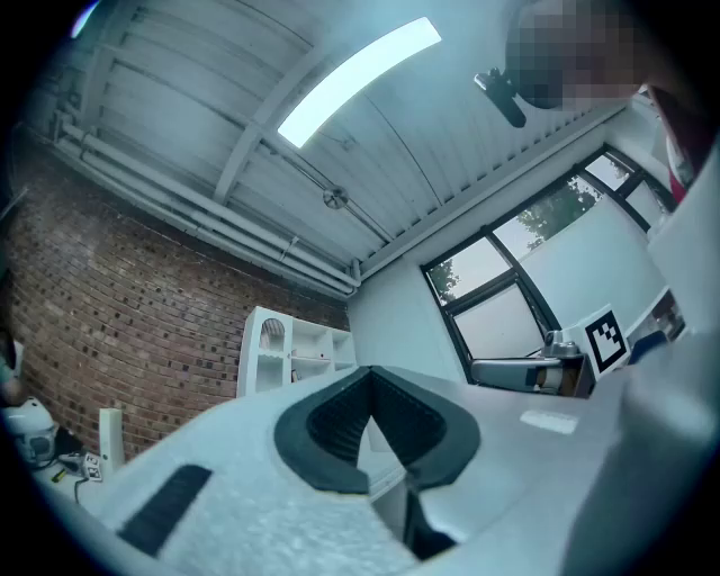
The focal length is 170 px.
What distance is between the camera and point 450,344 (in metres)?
1.478

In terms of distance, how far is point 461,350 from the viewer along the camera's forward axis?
1496 millimetres

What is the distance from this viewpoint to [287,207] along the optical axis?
5.183ft

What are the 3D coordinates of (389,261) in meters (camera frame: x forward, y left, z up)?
(2.189, -0.346, 0.311)

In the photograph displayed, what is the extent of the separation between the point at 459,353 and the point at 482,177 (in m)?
2.000

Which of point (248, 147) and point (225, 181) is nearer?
point (248, 147)

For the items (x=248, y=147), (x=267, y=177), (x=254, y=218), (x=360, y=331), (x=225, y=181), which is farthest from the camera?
(x=360, y=331)

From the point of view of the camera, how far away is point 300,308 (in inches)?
72.31

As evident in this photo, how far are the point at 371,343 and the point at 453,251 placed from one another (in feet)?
5.095

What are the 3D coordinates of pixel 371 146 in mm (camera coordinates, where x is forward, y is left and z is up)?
(1246, -74, 1218)

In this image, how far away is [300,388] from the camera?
0.080 m

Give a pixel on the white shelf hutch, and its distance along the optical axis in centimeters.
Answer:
[294, 353], 122.6 centimeters

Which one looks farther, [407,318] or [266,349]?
[407,318]

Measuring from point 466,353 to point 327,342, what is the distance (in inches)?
54.08

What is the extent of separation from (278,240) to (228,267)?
56.9cm

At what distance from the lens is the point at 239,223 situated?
1193 millimetres

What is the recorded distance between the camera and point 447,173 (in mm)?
1509

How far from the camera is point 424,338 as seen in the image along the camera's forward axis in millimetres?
1584
